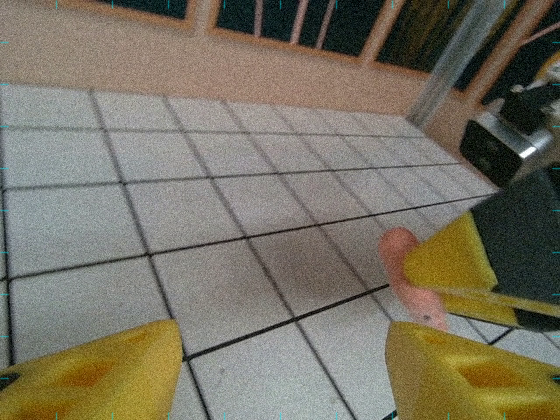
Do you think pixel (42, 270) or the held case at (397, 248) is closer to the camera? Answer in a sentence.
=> It looks like the held case at (397, 248) is nearer.
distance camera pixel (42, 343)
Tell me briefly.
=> Around 22.5cm.
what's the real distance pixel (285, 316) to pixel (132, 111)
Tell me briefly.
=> About 34.5cm apart.
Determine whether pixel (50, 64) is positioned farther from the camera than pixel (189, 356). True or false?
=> True
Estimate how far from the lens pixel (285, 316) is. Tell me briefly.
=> About 30.5cm from the camera.
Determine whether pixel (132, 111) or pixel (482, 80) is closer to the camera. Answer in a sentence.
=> Pixel (132, 111) is in front.
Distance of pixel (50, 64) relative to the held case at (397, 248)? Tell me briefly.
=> ~47.4cm
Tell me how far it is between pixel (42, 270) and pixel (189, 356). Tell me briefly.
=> Roughly 13.1cm in a straight line.
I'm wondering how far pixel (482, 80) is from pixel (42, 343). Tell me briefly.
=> 89.6cm
